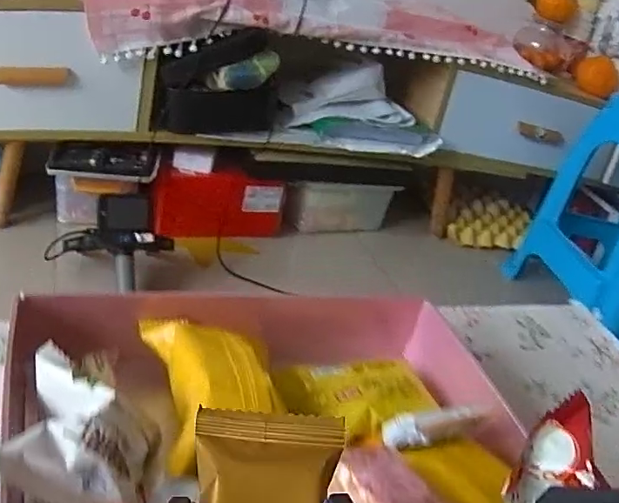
i need the depth for point <33, 177>
Measure in mm. A rough figure will do. 1092 millimetres.
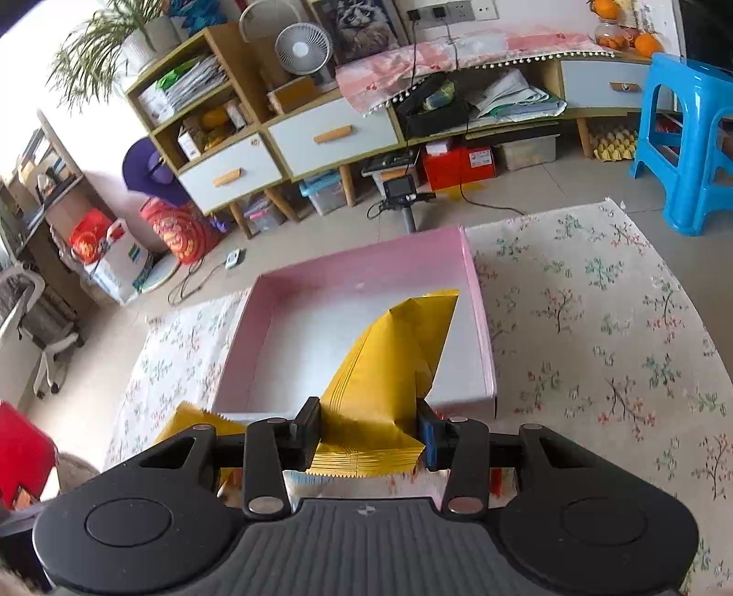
i need the depth for point <104, 245>
Measure in mm. A rough figure will do. 1233 millimetres.
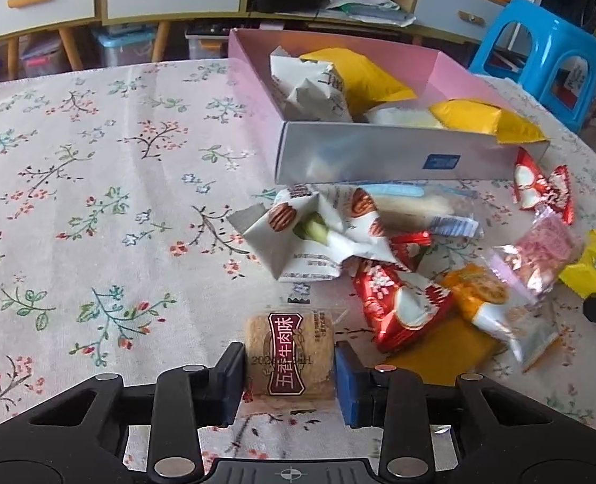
i need the depth for point <479, 270>
Measure in mm. A rough figure will do. 219 millimetres.
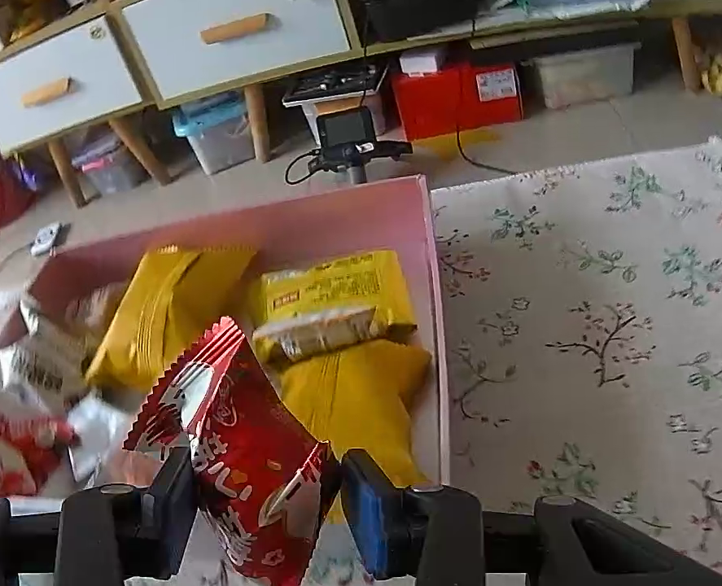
i need the depth for point <415, 268>
Measure in mm. A rough figure will do. 337 millimetres.
